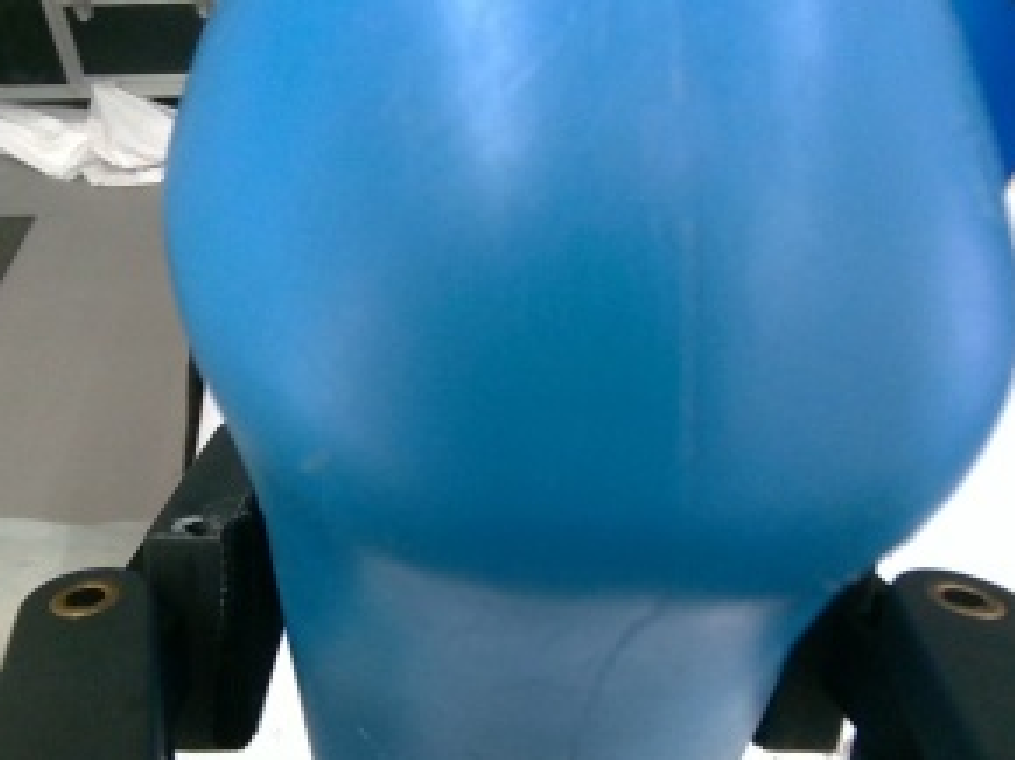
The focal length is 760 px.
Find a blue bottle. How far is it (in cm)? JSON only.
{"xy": [593, 253], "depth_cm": 4.0}
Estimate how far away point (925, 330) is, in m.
0.042
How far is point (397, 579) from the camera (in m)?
0.050
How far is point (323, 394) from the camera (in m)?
0.045
